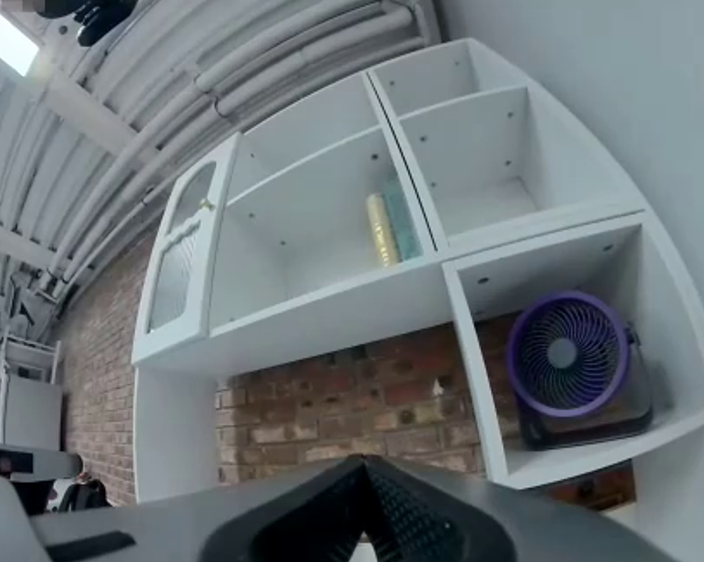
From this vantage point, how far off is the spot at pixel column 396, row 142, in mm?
453 mm
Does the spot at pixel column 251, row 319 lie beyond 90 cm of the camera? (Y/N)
N
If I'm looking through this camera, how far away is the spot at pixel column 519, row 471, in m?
0.193 m
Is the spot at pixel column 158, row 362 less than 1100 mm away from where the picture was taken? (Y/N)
Y
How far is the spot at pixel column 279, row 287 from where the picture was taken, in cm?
70.1 cm
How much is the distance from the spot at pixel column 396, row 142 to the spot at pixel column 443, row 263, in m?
0.268 m
